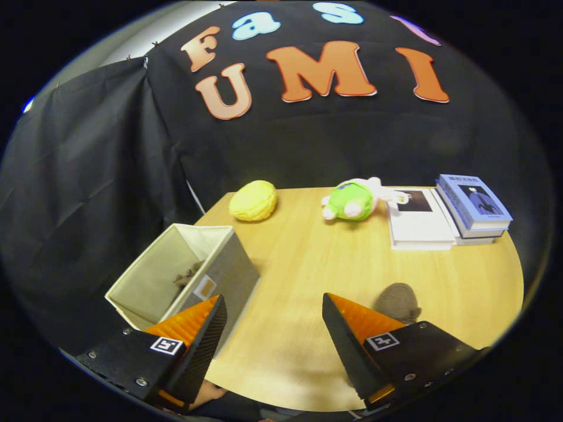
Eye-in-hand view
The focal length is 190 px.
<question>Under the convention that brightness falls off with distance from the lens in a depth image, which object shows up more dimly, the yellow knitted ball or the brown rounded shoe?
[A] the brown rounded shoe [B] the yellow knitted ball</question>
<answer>B</answer>
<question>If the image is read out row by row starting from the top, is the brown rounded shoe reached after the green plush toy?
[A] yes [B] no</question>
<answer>A</answer>
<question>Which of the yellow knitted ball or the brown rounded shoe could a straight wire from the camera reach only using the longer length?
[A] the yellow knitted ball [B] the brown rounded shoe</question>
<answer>A</answer>
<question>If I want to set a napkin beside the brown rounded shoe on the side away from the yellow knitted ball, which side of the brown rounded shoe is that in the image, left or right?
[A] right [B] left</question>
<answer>A</answer>
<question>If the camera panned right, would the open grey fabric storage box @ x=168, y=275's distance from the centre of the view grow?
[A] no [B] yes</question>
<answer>B</answer>
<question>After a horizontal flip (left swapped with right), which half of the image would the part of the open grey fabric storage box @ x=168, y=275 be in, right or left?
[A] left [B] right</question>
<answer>B</answer>
